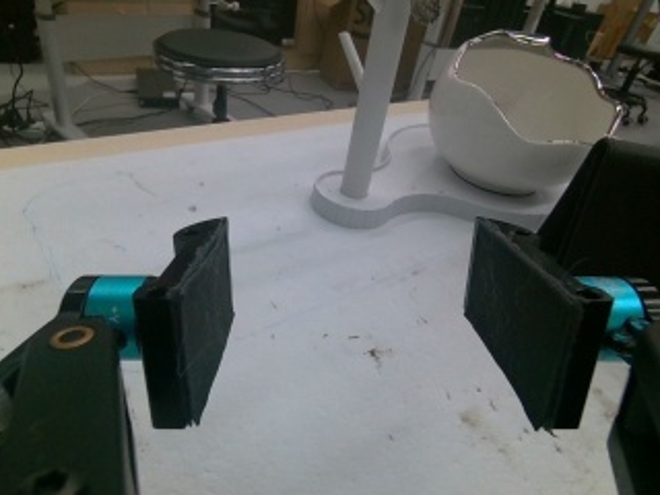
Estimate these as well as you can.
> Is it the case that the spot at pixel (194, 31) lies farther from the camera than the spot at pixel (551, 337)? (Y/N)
Y
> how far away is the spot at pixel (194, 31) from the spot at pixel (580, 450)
1.249 meters
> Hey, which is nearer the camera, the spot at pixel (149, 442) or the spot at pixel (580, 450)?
the spot at pixel (149, 442)
